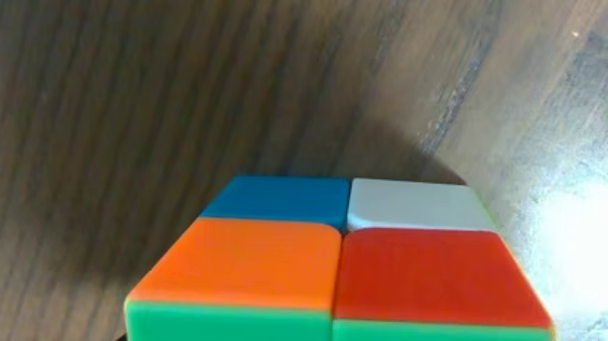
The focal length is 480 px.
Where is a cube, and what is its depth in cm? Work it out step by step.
Pixel: (443, 327)
Edges: (334, 325), (551, 325)
Size in pixels = 551 - 334 = 217 px
Physical size ≈ 2.5 cm
Depth = focal length * physical size / size in pixels = 480 * 2.5 / 217 = 5.5 cm
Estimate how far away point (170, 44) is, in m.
0.096
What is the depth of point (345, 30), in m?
0.092
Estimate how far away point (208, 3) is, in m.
0.093
